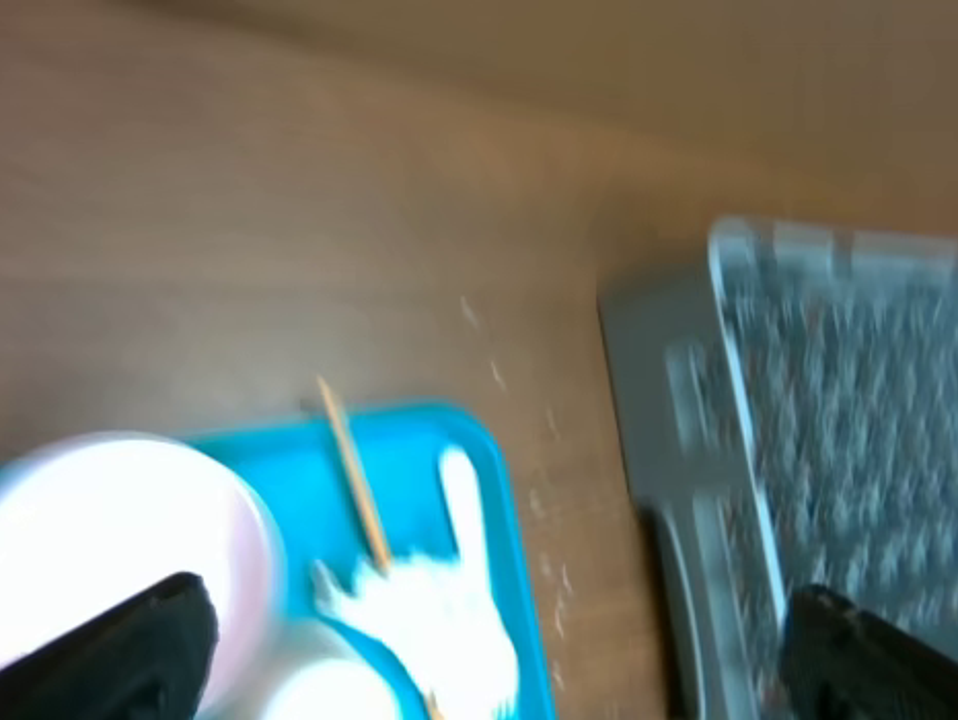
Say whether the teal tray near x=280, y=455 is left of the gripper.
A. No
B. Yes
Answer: B.
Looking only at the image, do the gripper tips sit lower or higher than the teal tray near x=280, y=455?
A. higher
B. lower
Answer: B.
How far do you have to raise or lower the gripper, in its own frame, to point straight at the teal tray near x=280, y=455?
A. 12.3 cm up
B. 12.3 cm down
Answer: B.
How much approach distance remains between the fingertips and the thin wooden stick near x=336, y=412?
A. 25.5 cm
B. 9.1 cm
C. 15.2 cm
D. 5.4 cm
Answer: A.
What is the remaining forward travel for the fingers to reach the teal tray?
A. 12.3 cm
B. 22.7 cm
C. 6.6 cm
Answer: B.
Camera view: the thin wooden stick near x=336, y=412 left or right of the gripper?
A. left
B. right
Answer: A.
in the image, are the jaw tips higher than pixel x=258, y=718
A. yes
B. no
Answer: A.
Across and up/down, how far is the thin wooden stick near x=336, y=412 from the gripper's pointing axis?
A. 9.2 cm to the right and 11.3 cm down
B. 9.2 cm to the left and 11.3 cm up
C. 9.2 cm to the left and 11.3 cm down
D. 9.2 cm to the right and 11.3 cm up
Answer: C.
